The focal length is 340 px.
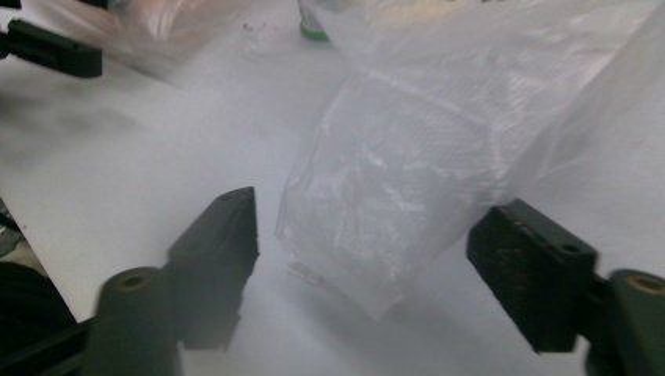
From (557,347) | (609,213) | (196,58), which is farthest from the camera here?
(196,58)

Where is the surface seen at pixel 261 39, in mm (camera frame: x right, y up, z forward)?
(-53, 111, 255)

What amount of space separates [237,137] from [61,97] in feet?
0.543

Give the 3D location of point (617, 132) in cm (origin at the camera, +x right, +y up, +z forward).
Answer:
(13.8, 2.7, 16.4)

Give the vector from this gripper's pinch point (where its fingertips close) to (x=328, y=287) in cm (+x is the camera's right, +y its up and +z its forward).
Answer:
(-1.0, -3.6, 3.4)

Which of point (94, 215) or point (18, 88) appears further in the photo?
point (18, 88)

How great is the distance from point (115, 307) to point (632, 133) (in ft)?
0.701

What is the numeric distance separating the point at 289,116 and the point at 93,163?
129mm

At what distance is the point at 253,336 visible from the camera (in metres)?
0.141

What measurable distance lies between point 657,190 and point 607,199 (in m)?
0.020

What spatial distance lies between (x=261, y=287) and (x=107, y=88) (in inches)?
8.33

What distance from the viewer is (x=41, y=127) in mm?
244

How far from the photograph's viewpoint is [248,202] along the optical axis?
91mm

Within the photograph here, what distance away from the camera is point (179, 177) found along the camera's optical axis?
0.641 feet

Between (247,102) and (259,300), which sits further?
(247,102)

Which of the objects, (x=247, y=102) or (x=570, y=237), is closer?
(x=570, y=237)

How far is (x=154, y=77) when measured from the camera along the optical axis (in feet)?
0.832

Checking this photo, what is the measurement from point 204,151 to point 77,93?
142 millimetres

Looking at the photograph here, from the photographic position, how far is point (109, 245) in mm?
178

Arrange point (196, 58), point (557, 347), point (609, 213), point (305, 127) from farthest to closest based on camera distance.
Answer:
point (196, 58) > point (305, 127) > point (609, 213) > point (557, 347)

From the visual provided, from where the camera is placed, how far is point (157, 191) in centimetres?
19.2

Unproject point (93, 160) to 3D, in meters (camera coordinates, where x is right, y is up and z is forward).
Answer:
(-0.152, 0.017, 0.216)

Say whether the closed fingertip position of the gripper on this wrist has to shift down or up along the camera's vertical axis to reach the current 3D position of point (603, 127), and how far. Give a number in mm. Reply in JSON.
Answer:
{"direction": "up", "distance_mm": 36}

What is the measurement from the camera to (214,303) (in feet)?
0.233

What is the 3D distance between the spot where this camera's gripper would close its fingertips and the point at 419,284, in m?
0.052

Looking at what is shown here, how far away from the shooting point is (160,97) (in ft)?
0.784

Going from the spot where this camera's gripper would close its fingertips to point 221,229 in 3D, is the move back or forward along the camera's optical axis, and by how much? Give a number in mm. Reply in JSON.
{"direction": "back", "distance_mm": 35}
